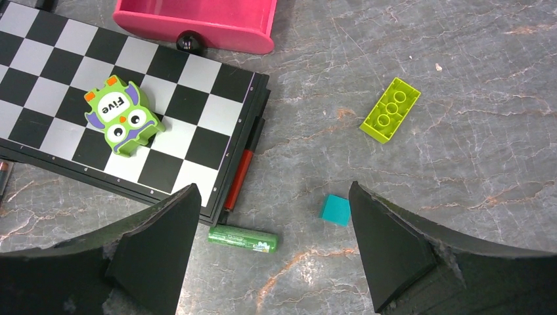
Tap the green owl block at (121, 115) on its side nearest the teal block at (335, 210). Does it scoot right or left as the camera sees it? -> Left.
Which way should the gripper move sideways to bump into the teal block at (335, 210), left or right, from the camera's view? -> Right.
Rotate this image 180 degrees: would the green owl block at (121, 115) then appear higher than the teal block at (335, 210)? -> No.
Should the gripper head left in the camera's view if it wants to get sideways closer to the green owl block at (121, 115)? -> Yes.
